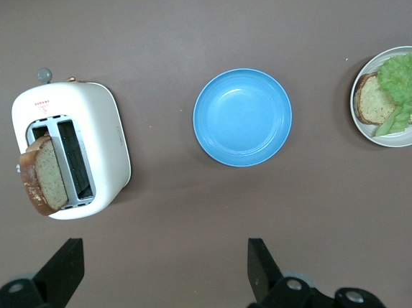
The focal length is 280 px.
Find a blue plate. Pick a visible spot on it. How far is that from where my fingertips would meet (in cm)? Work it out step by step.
Where the fingertips would meet: at (166, 244), depth ≈ 16.4 cm
Blue plate: at (242, 116), depth ≈ 57.9 cm
Forward = object depth - fingertip depth = 57.9 - 16.4 = 41.5 cm
Right of the fingertips ≈ 13.0 cm
Down from the fingertips ≈ -10.8 cm
Total distance = √(forward² + right² + down²) = √(41.5² + 13.0² + (-10.8)²) = 44.8 cm
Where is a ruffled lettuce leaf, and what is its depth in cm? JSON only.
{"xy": [398, 82], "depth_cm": 54.3}
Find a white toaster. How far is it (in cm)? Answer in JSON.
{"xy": [88, 115], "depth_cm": 43.5}
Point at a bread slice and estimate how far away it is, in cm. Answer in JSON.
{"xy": [372, 99], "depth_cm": 55.4}
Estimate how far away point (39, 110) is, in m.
0.43
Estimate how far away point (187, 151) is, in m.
0.60
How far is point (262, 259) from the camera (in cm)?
12.4
